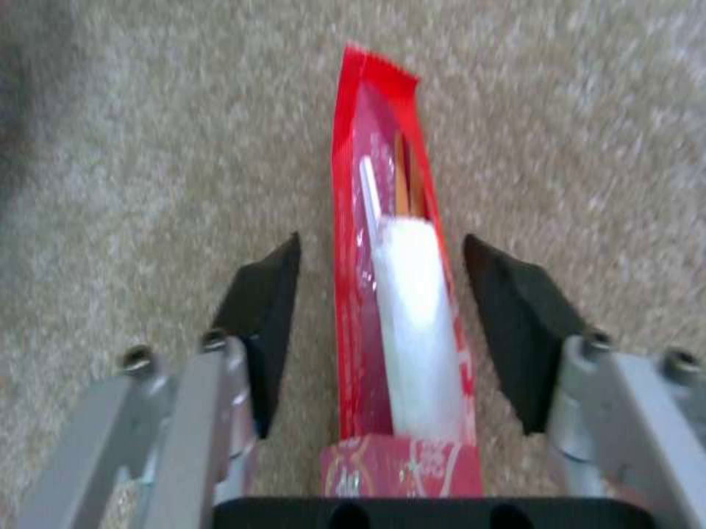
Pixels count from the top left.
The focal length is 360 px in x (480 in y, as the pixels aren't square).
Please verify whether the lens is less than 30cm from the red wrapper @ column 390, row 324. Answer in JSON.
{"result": true}
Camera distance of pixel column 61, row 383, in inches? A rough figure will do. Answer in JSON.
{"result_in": 7}
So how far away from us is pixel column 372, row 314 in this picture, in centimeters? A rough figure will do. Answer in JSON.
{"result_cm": 13}
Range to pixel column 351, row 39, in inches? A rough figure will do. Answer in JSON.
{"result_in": 7}
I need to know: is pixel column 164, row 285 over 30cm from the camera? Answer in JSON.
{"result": false}
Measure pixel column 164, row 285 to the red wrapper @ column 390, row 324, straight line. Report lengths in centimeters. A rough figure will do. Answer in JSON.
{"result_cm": 12}
